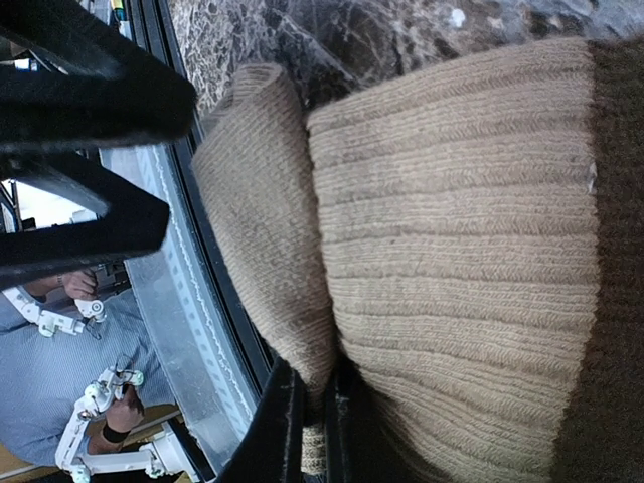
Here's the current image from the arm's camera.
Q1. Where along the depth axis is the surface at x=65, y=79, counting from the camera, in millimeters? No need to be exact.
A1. approx. 41 millimeters

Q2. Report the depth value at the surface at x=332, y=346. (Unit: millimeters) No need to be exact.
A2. approx. 73 millimeters

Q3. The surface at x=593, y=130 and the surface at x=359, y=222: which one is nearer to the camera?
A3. the surface at x=593, y=130

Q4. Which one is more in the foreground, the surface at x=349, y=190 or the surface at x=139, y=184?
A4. the surface at x=349, y=190

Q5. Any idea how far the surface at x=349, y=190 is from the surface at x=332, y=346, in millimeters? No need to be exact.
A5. approx. 34 millimeters

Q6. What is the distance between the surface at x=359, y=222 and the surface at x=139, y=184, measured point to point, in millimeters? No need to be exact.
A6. approx. 244 millimeters

